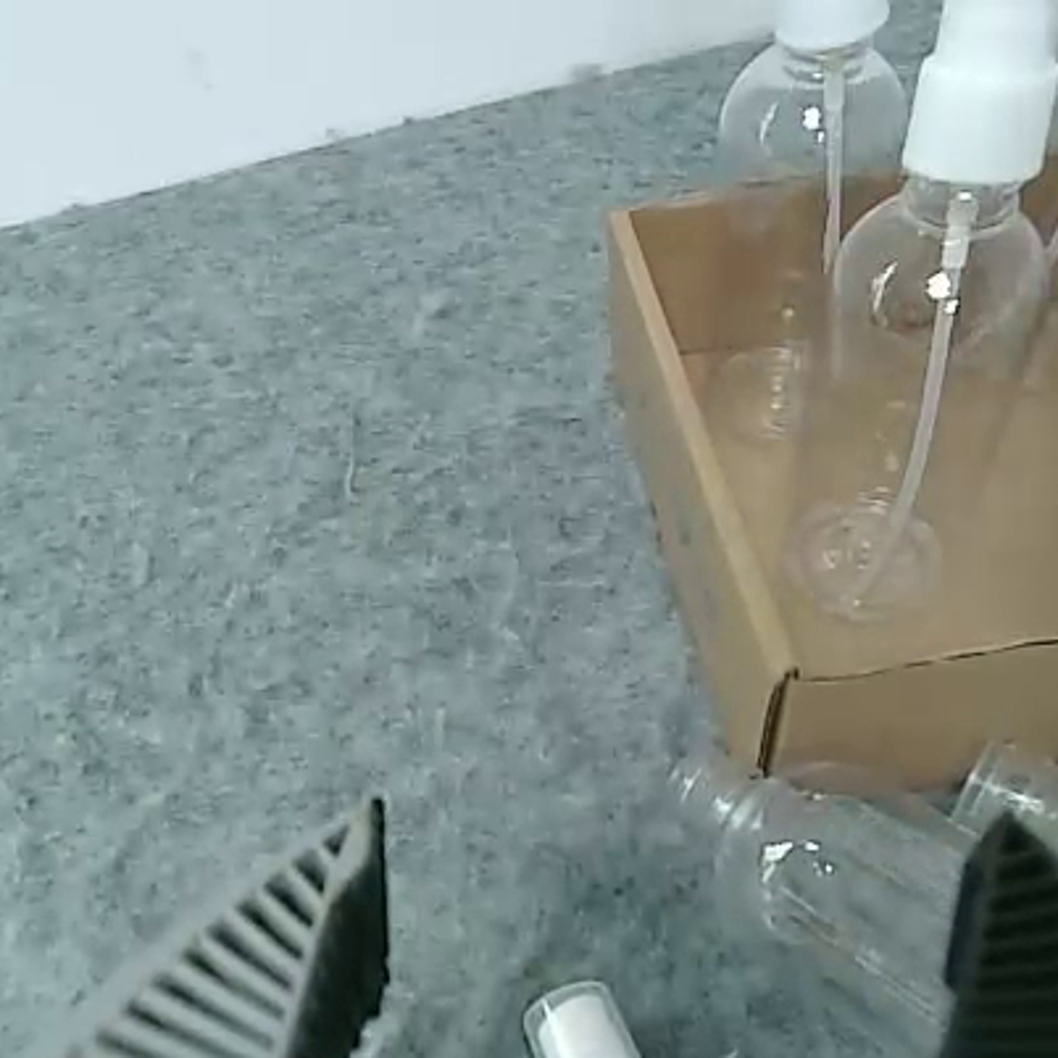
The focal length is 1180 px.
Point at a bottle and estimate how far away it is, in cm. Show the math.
Pixel: (943, 277)
Opposite edges: (832, 274), (1033, 336)
Size in the image = √((1033 - 832)² + (336 - 274)²) = 210 px
Actual size ≈ 4.0 cm
Depth = focal length × actual size / size in the image = 1180 × 4.0 / 210 = 22.5 cm
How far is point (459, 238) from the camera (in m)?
0.394
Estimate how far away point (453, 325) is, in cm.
36.5
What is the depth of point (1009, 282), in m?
0.216
